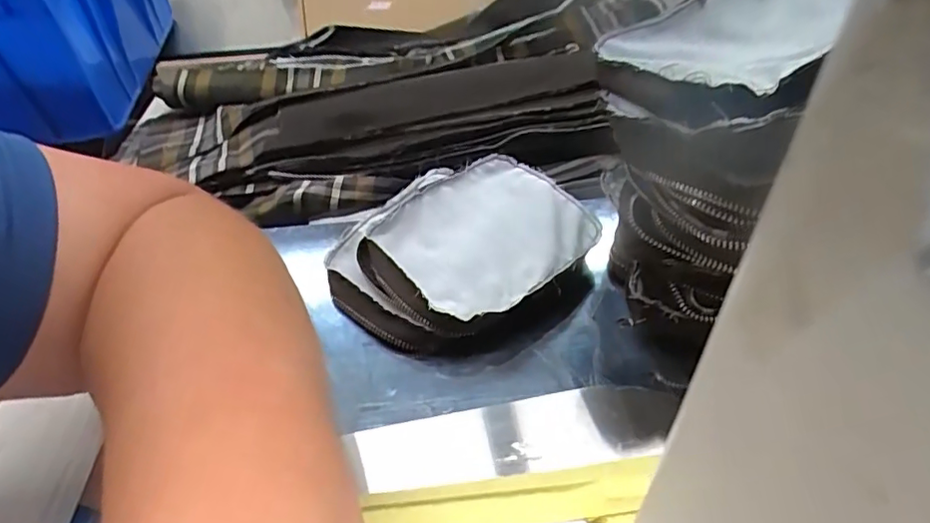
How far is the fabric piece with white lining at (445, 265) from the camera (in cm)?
37.7
